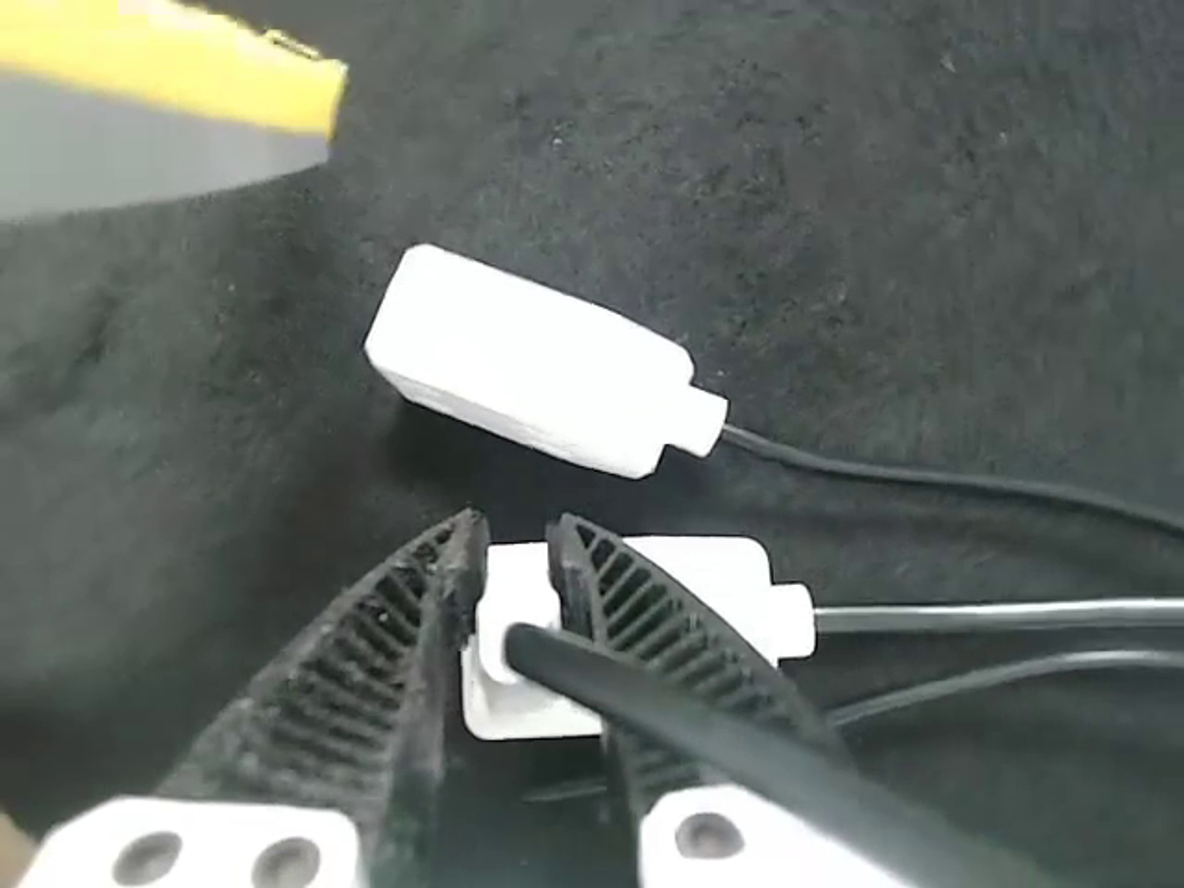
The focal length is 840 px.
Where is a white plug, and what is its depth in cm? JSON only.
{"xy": [528, 361], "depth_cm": 12.5}
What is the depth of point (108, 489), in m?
0.159
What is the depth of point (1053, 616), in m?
0.142
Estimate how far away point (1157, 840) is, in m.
0.135
